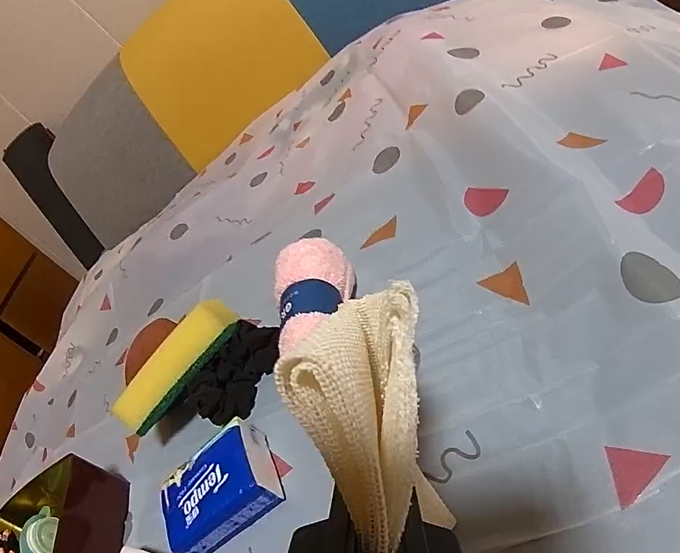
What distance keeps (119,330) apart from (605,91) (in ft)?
2.117

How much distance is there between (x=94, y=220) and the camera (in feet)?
3.412

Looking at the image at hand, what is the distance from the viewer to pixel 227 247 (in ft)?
1.747

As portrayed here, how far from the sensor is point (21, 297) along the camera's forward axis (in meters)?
1.243

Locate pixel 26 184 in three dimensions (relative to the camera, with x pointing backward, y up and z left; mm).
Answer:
(-1079, 337, 943)

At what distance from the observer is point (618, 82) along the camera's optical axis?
0.263m

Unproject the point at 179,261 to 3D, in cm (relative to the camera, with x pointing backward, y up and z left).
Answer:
(-57.9, 2.7, 21.9)

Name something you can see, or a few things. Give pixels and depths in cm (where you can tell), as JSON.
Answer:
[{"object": "black scrunchie", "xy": [230, 382], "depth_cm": 27.3}, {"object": "cream mesh cloth", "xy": [366, 389]}, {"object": "blue band", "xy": [313, 296]}, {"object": "patterned tablecloth", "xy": [660, 267], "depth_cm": 16.3}, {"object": "blue tissue pack", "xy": [223, 500], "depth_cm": 19.6}]

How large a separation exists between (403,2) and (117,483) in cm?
83.8

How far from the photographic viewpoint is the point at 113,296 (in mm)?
623

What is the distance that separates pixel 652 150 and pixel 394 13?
65.9 cm

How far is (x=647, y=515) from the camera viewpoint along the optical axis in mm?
109

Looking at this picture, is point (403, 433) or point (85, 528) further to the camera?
point (85, 528)

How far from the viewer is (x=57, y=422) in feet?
1.628

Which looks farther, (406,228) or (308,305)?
(406,228)

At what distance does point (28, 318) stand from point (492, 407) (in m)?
1.543

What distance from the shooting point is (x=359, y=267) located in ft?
0.991

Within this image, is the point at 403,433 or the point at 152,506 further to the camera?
the point at 152,506
